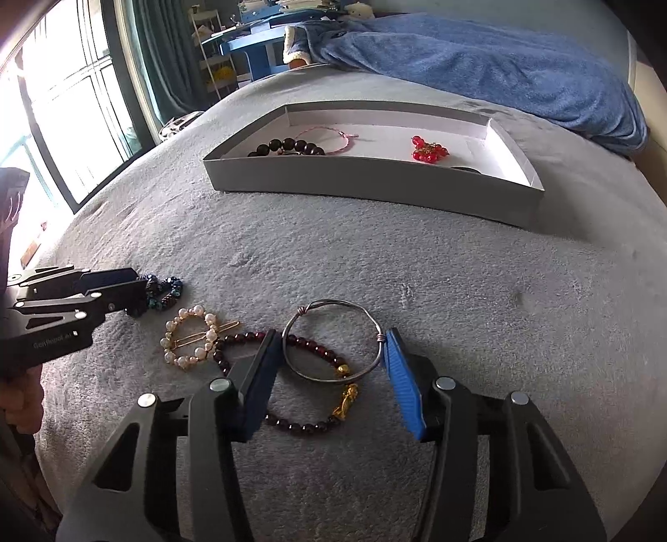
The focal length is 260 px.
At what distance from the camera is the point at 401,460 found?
82 millimetres

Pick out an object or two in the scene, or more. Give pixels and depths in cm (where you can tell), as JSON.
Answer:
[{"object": "dark red bead bracelet", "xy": [292, 425]}, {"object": "grey box", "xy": [375, 188], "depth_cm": 18.1}, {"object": "blue blanket", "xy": [500, 63]}, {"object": "pearl ring brooch", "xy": [192, 338]}, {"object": "silver wire bangle", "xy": [334, 346]}, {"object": "pink cord bracelet", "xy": [334, 140]}]

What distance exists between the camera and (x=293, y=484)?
0.258 feet

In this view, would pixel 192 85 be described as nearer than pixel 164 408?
No

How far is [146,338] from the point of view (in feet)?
0.43

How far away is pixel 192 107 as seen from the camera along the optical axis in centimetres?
145.2

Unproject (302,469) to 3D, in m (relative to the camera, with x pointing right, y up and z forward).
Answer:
(-0.012, -0.081, 0.083)

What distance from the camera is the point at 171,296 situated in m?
0.15

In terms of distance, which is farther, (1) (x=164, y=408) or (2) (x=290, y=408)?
(2) (x=290, y=408)

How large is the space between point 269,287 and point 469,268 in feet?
0.40

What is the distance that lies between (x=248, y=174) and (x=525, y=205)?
0.22m

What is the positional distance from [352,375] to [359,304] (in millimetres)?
39

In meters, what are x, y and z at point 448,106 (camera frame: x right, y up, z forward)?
(0.230, 0.326, 0.383)

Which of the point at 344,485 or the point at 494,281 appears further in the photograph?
the point at 494,281

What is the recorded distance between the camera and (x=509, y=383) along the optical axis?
0.10 metres

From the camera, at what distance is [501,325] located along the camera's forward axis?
4.56 inches

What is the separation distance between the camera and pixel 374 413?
0.10 meters

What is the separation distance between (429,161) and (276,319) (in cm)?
20.6
